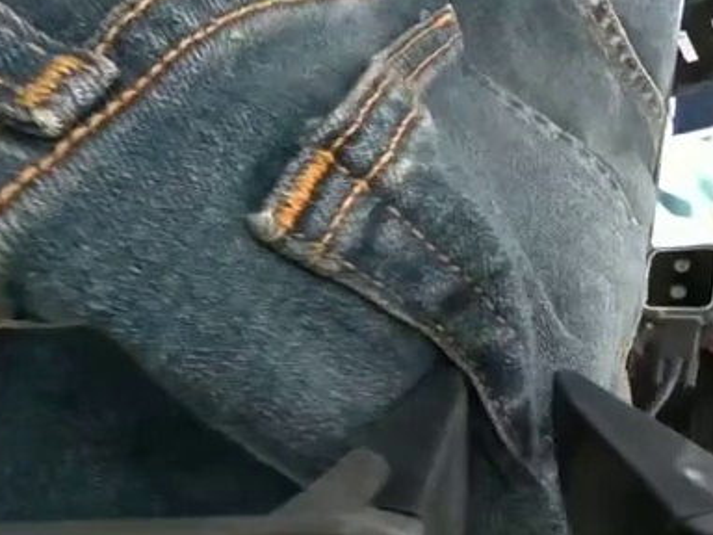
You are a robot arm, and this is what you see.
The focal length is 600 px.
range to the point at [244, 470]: 11 cm
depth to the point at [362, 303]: 10 cm
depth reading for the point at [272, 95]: 10 cm
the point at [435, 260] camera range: 10 cm
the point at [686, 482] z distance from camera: 6 cm
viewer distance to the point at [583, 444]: 8 cm
